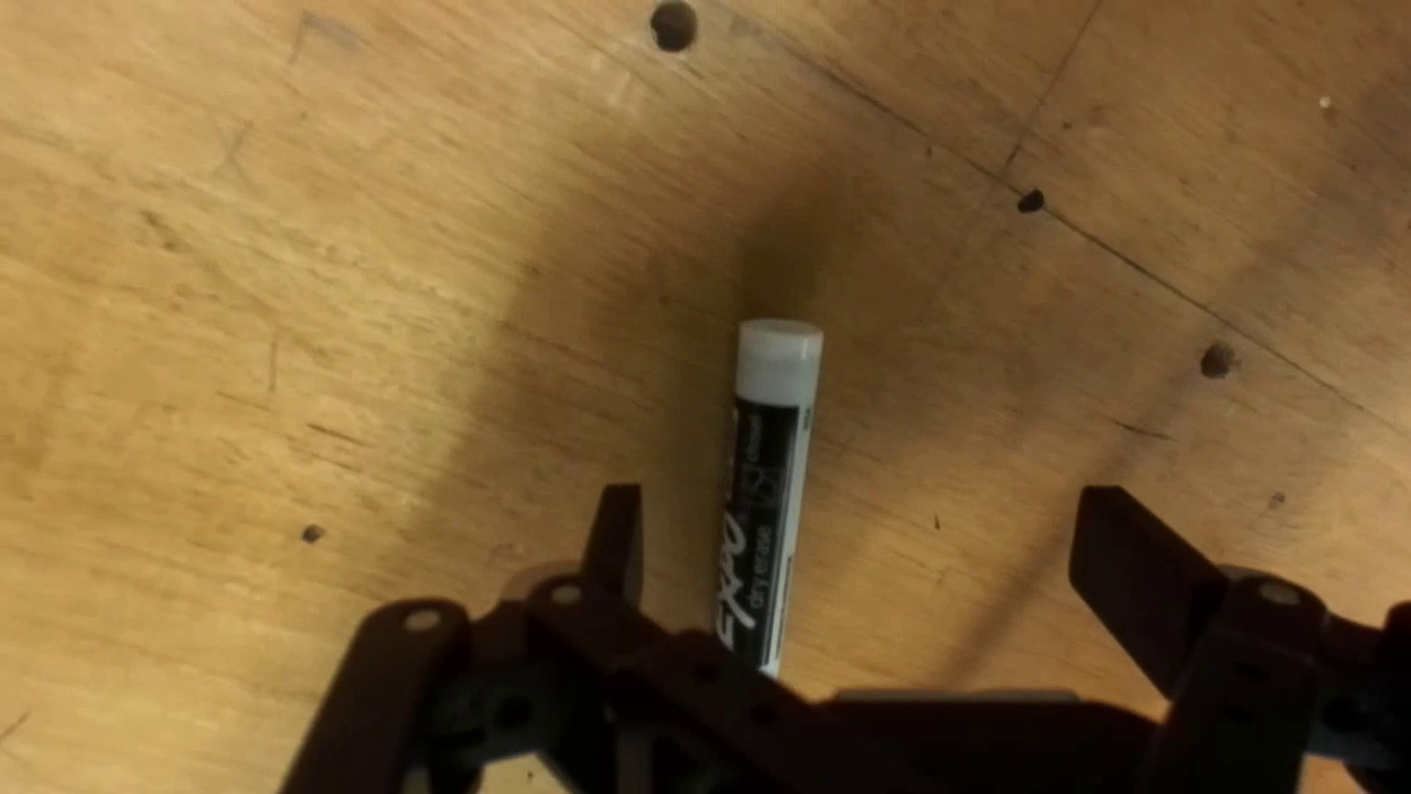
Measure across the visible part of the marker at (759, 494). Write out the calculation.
Physical size ≈ 1.6 cm
Edge pixels: (726, 491), (802, 500)
Size in pixels = √((802 - 726)² + (500 - 491)²) = 77 px
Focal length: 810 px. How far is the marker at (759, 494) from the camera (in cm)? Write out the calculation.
Depth = focal length × physical size / size in pixels = 810 × 1.6 / 77 = 16.8 cm
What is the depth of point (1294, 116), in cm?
19.1
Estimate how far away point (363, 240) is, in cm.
15.9
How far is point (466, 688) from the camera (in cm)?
10.7
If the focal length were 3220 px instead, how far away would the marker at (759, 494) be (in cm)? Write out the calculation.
Depth = focal length × physical size / size in pixels = 3220 × 1.6 / 77 = 66.9 cm
